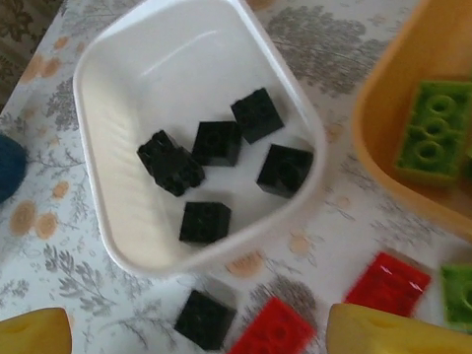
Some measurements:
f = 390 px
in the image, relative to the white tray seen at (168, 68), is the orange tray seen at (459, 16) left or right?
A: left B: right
B
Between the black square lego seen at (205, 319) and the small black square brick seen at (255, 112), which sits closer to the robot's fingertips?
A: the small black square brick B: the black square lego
B
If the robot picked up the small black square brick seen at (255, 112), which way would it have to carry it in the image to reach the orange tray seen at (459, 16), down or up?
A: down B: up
B
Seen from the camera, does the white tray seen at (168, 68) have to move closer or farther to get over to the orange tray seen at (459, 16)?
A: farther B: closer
B
